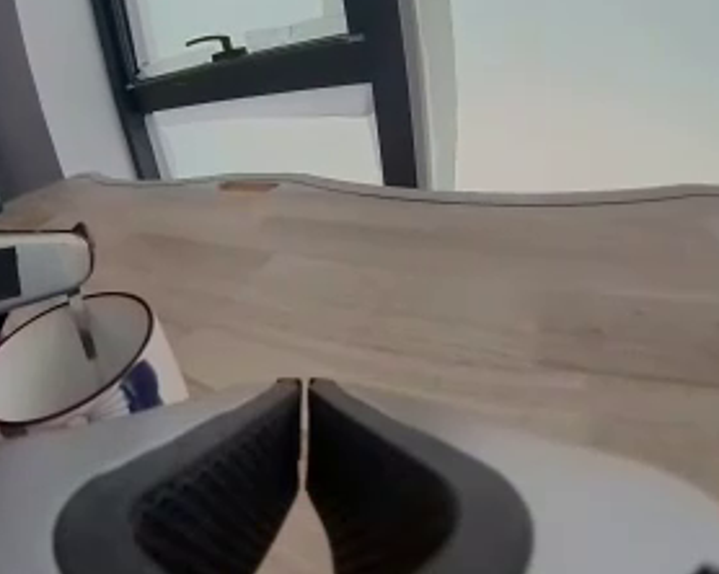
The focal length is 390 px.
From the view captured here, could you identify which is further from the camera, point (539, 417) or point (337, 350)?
point (337, 350)

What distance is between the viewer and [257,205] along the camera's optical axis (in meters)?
0.494

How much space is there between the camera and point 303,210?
45.8 centimetres

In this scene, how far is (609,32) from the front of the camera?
55.9 centimetres

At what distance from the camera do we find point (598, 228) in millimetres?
338

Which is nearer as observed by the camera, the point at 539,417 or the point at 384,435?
the point at 384,435

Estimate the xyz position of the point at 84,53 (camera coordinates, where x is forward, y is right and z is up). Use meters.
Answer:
(0.861, -0.840, 0.683)

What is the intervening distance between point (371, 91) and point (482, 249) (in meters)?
0.581

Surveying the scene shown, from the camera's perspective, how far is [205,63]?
89.8cm

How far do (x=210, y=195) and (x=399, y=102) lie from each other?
409 mm

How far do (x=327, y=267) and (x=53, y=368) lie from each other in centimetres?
23.4

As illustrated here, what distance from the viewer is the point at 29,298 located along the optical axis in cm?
12.1

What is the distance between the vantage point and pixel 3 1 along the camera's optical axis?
2.108 ft

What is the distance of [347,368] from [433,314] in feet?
0.240

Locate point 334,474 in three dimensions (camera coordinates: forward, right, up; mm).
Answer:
(103, -6, -50)

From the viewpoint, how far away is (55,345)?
14.8 centimetres

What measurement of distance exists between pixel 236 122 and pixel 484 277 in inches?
36.27

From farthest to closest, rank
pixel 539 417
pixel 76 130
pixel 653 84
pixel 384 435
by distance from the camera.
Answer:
pixel 76 130, pixel 653 84, pixel 539 417, pixel 384 435

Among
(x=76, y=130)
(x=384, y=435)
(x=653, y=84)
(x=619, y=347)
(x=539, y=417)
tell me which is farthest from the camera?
(x=76, y=130)

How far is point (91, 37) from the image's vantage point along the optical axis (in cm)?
86.4

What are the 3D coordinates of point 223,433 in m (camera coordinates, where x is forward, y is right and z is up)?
(0.083, -0.029, -0.033)

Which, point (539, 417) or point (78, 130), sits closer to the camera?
point (539, 417)

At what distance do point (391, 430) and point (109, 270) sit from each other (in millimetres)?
410
